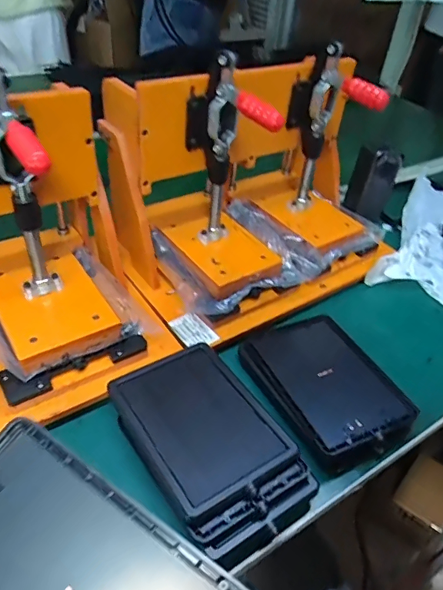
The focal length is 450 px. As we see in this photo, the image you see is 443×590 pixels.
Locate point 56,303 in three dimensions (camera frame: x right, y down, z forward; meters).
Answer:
(-0.176, 0.009, 0.486)

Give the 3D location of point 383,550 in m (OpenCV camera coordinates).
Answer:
(0.386, 0.610, 1.084)

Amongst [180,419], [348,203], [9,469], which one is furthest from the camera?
[348,203]

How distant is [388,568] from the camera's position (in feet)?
3.497

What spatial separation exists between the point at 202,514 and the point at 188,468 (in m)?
0.041

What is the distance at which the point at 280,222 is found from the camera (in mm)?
646

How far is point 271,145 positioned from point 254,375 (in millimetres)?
353

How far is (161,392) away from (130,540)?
0.210 metres

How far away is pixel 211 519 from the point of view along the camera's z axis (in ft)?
1.177

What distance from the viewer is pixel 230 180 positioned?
0.691 m

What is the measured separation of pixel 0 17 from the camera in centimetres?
167.7

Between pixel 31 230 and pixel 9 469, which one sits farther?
pixel 31 230

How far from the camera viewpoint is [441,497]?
980 mm

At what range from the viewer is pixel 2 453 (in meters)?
0.245

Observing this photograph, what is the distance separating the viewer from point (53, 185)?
46.6 cm

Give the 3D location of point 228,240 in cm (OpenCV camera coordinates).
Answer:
(0.8, -7.0, 59.0)

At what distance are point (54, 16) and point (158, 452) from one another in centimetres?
185.3

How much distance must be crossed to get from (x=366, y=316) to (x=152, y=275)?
0.935 ft

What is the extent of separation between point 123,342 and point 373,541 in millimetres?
946

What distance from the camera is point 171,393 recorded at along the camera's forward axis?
17.59 inches

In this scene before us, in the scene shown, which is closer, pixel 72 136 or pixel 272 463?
pixel 272 463

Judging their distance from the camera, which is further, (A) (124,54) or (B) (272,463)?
(A) (124,54)

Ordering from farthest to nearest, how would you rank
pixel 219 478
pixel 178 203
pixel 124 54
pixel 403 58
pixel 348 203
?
pixel 124 54
pixel 403 58
pixel 348 203
pixel 178 203
pixel 219 478
